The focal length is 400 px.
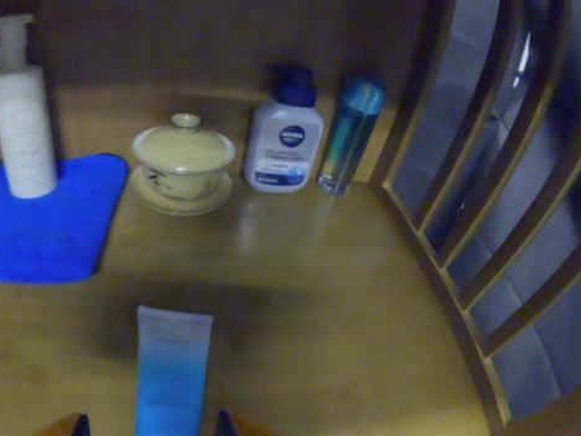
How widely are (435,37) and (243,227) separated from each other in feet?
0.902

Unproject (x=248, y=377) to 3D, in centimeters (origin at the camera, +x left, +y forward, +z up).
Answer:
(2.0, 21.0, -10.4)

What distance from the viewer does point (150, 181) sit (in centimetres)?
30.2

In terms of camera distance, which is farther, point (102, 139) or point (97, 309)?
point (102, 139)

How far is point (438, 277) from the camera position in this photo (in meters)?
0.317

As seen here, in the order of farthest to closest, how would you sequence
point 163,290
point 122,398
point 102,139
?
point 102,139
point 163,290
point 122,398

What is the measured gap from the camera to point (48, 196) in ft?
0.875

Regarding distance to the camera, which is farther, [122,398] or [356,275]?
[356,275]

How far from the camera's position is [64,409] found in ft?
0.523

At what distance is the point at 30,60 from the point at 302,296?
0.299 m

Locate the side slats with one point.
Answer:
(500, 179)

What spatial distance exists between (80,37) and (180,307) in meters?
0.249

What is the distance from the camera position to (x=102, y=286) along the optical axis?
231 mm

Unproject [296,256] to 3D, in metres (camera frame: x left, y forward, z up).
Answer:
(-0.005, 0.301, -0.033)

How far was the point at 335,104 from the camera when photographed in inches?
14.16

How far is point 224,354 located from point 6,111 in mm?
249

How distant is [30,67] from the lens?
0.222m

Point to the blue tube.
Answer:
[170,392]

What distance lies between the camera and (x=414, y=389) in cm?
23.3

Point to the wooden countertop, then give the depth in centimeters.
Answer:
(298, 306), 26.4 centimeters
